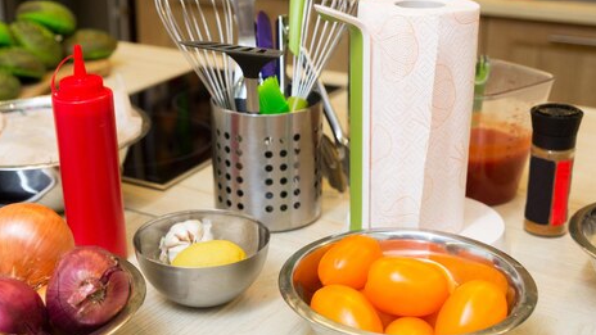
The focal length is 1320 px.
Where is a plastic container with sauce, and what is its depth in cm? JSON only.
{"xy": [502, 130], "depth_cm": 133.8}
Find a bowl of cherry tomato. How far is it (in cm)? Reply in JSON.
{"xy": [407, 300], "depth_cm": 106.1}
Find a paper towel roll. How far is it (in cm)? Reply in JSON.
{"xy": [411, 109], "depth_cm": 118.4}
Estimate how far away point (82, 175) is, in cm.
119.3
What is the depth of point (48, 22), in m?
1.865
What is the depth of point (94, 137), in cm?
118.3
